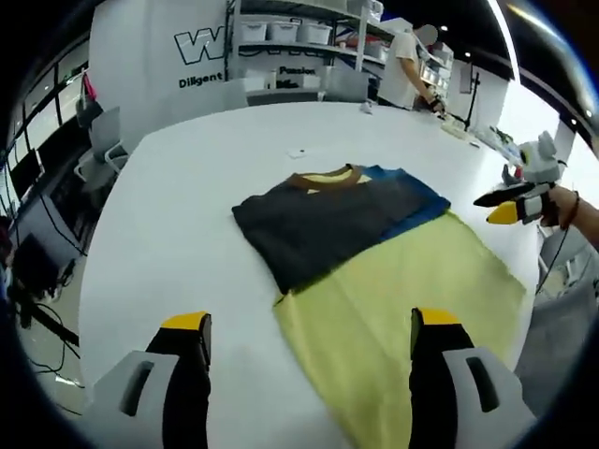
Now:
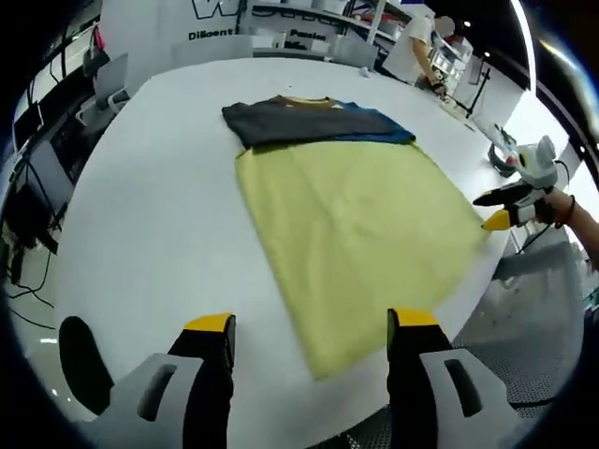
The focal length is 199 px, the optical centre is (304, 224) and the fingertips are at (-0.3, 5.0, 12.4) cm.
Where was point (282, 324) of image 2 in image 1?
out of view
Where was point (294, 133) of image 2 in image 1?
[333, 249]
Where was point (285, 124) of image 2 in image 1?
[319, 234]
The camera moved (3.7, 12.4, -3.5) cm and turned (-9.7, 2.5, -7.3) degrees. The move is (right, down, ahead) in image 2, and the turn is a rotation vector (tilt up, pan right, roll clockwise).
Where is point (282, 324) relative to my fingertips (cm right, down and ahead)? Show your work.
In image 1: out of view, so can't triangulate
Estimated depth ~ 13.4 cm
Right of the camera ~ -1.6 cm
Down from the camera ~ 7.4 cm
Offset = (right, down, depth) - fingertips = (-1.6, 7.4, 13.4) - (-0.3, 5.0, 12.4) = (-1.3, 2.4, 1.0) cm
Between the fingers? no
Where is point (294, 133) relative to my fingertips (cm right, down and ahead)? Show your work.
In image 1: (333, 249)
Lens distortion: too large to triangulate
Estimated depth ~ 26.4 cm
Right of the camera ~ -1.4 cm
Down from the camera ~ -13.1 cm
Offset = (right, down, depth) - fingertips = (-1.4, -13.1, 26.4) - (-0.3, 5.0, 12.4) = (-1.1, -18.1, 14.0) cm
Between the fingers? no
